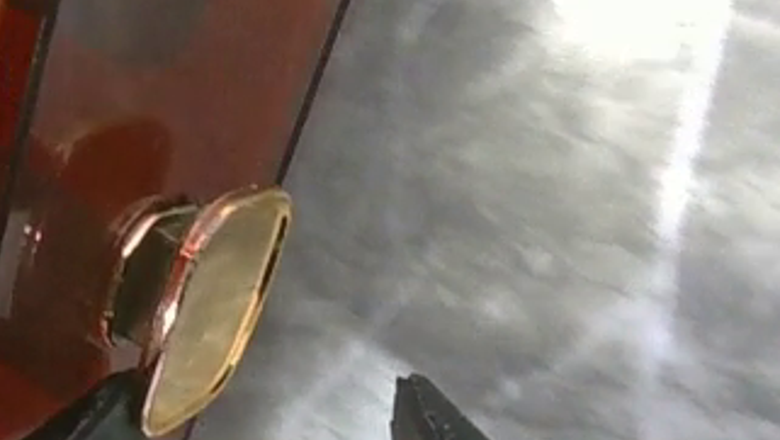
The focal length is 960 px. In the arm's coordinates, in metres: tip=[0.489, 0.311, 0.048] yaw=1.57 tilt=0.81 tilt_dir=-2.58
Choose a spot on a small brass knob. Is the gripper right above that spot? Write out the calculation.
Small brass knob: at (212, 305)
Going straight down, the gripper lands at: (353, 347)
Gap right in the picture: about -0.001 m
Gap up in the picture: about 0.017 m
Picture right, in the arm's axes = (cos(yaw), sin(yaw)) = (cos(1.57), sin(1.57)) = (0.001, 1.000)
Picture up, in the arm's axes = (-sin(yaw), cos(yaw)) = (-1.000, 0.001)
Move = gap right * picture right + gap up * picture up = -0.001 * (0.001, 1.000) + 0.017 * (-1.000, 0.001) = (-0.017, -0.001) m
Goal = tip + move = (0.489, 0.311) + (-0.017, -0.001) = (0.472, 0.310) m
Length of the move = sqrt((-0.017)^2 + (-0.001)^2) = 0.017 m
Lined up (within 0.02 m)? 0.017 < 0.02, so yes
